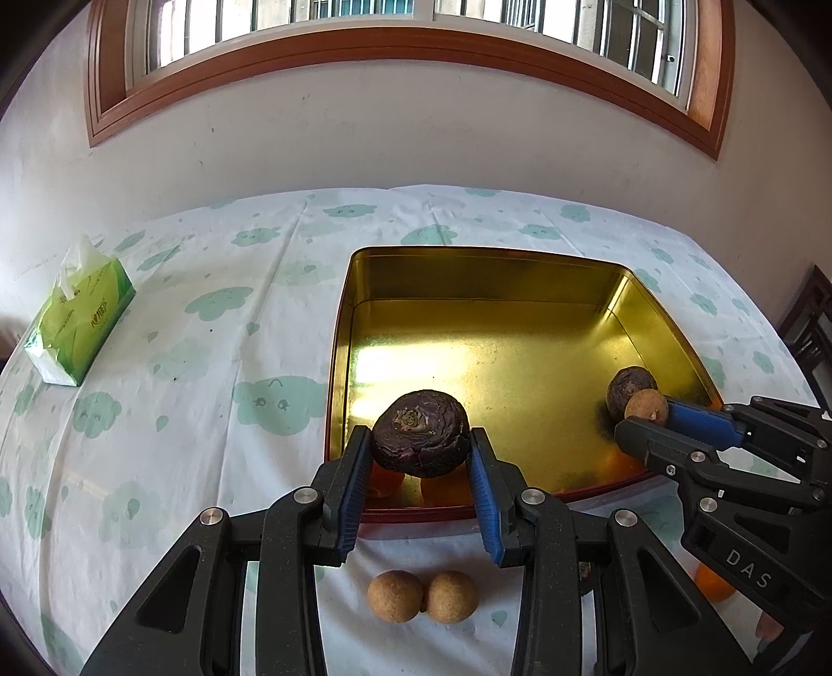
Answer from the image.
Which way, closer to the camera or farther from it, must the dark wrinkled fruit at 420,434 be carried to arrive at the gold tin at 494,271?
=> farther
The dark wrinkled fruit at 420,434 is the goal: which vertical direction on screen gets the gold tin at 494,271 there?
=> down
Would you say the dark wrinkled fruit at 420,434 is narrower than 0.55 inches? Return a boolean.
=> false
